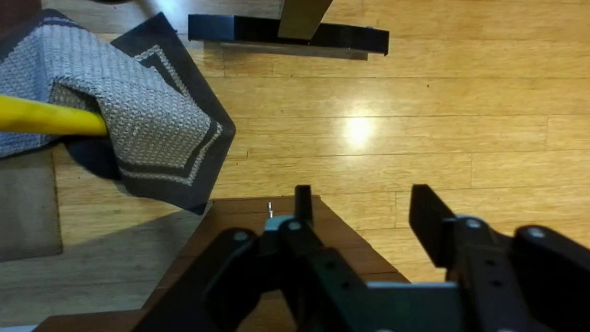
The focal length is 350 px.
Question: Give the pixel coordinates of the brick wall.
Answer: not found

